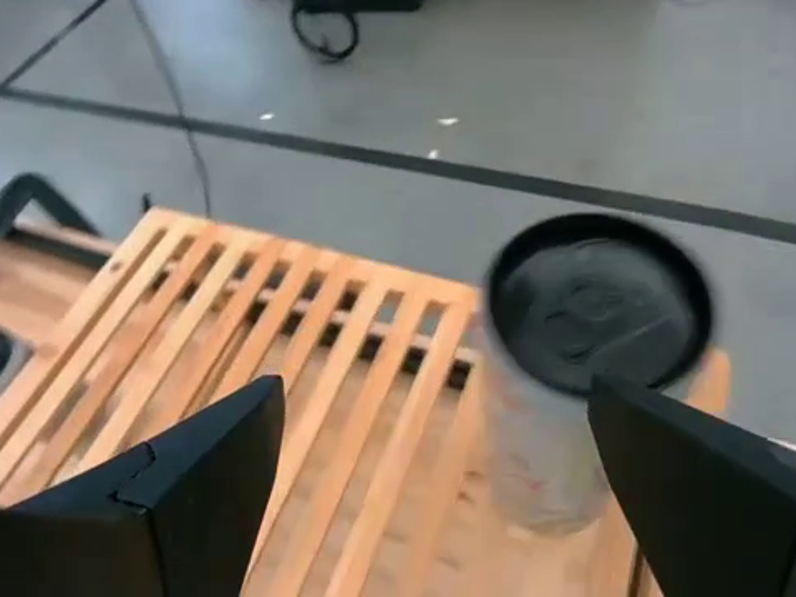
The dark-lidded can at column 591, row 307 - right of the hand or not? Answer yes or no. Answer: yes
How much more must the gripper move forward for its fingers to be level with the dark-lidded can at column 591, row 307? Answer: Looks like 2.8 cm.
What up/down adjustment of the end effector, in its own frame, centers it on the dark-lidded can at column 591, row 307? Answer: Approximately 0.8 cm up.
